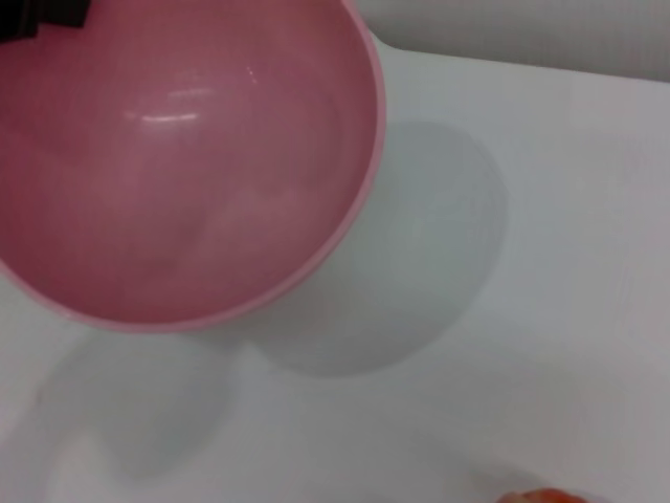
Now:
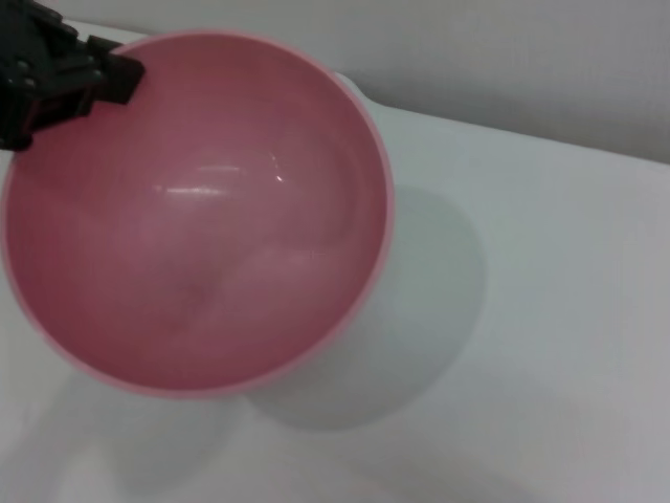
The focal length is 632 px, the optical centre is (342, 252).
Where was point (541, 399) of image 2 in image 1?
[587, 342]
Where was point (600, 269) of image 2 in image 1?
[649, 196]
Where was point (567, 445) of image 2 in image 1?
[619, 392]
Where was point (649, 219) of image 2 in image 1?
out of view
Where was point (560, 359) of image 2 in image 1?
[607, 298]
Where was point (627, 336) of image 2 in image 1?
out of view
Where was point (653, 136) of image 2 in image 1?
out of view
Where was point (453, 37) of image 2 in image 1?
out of view
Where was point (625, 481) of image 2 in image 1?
out of view
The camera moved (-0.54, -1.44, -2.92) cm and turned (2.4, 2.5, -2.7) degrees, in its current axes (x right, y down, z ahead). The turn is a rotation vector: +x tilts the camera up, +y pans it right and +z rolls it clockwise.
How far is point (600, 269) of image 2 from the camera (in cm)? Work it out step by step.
Match in image 1: (649, 196)
Lens distortion: small
With the camera's turn undone = (649, 196) rotated by (-2.4, -2.5, 2.7) degrees = (617, 237)
Disparity in y = 237 - 269 = -32 px
Pixels from centre = 237 - 252 = -15 px
Depth = (focal length * move down - pixels from centre * move ahead) / disparity = (632 * (-1.44) - (-15) * (-2.92)) / (-32) = (-910.08 - 43.8) / (-32) = -953.88 / (-32) = 29.8 cm
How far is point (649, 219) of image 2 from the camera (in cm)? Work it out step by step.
Match in image 1: out of view, so can't triangulate
Depth by eye: about 32.1 cm
